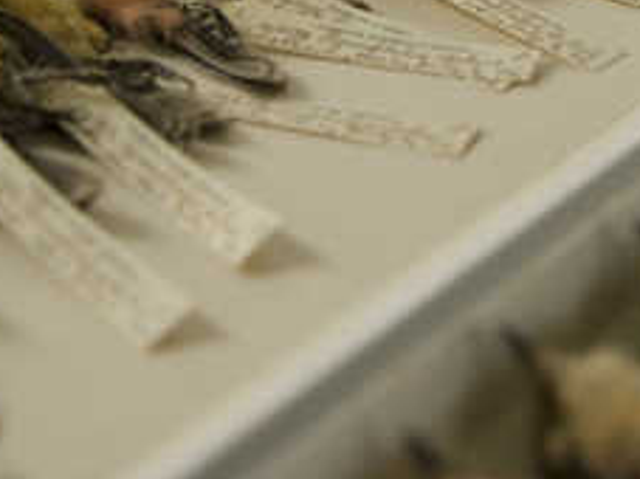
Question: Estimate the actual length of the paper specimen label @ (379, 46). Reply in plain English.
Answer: Around 8.3cm long.

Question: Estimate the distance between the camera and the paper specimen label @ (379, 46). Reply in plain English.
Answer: The camera is 64.4cm from the paper specimen label @ (379, 46).

